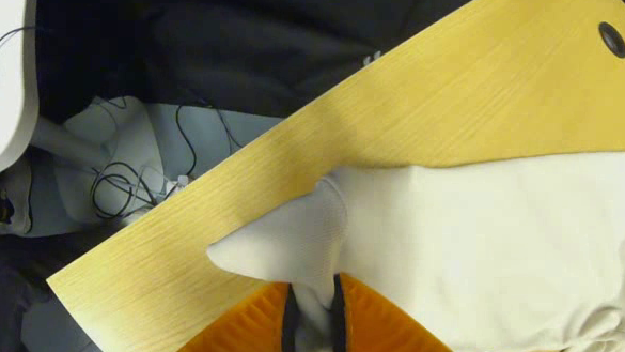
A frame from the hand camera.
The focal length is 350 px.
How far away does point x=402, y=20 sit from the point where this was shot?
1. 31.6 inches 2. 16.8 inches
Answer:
1. 31.6 inches
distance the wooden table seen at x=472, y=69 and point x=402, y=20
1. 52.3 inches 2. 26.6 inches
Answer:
2. 26.6 inches
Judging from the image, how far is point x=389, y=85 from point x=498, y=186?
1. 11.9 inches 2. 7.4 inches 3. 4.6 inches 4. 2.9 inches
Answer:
3. 4.6 inches
